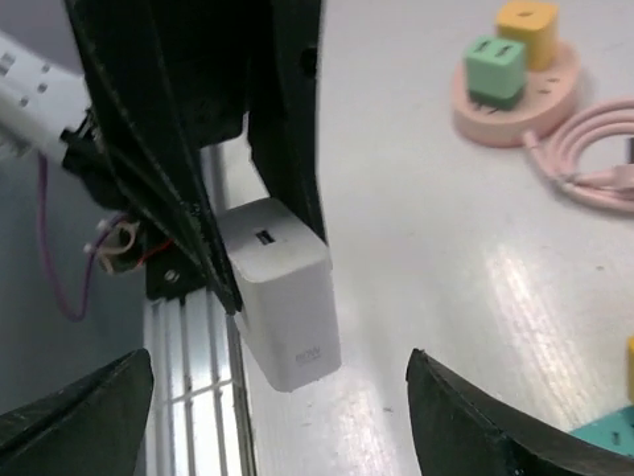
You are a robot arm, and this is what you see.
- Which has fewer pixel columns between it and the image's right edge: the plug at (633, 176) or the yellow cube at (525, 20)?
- The plug
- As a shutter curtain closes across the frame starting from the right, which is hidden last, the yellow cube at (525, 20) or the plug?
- The yellow cube
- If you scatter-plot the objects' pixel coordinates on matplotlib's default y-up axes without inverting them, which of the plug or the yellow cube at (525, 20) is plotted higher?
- The plug
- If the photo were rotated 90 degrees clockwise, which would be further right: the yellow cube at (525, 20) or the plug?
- The yellow cube
